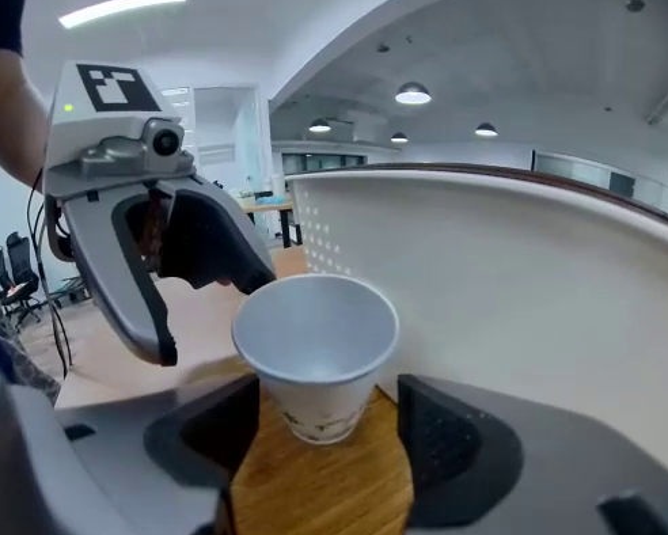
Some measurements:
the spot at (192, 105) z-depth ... 77.3 inches.
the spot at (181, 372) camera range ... 5.9 inches.
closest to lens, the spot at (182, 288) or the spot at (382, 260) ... The spot at (382, 260).
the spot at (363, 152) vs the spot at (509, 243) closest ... The spot at (509, 243).
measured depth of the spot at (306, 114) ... 177.7 inches.
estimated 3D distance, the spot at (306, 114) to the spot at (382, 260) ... 233.9 inches.
